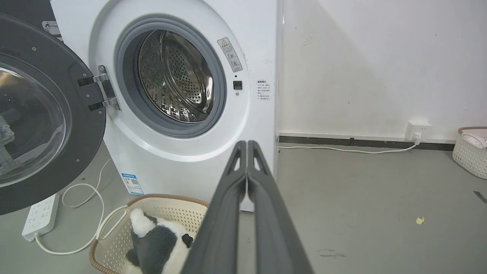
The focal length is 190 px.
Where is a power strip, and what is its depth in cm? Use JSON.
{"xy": [41, 218], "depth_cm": 70.0}
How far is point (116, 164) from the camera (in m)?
0.713
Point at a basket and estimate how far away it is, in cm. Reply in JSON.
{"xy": [181, 209], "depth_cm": 60.5}
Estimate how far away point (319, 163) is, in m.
0.940
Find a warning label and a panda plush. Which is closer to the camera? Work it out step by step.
Warning label: at (223, 42), depth ≈ 43.3 cm
Panda plush: at (161, 238), depth ≈ 50.0 cm
Depths: 43.3 < 50.0
Answer: warning label
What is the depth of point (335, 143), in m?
1.047
